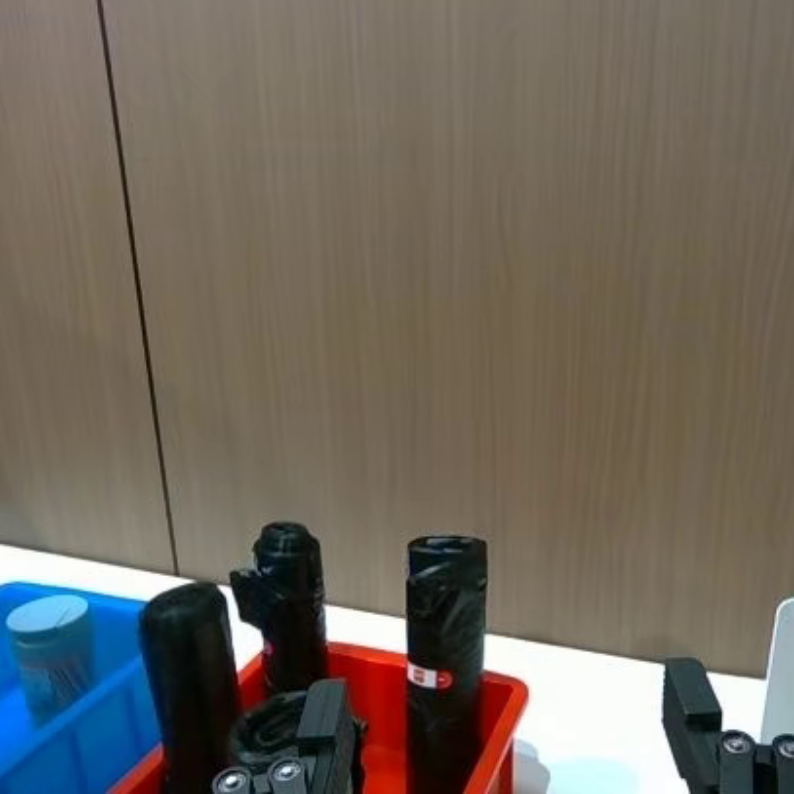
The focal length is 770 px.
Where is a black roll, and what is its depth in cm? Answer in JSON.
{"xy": [447, 572], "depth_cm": 41.8}
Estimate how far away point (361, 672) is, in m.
0.495
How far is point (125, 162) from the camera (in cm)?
62.9
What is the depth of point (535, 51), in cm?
50.8
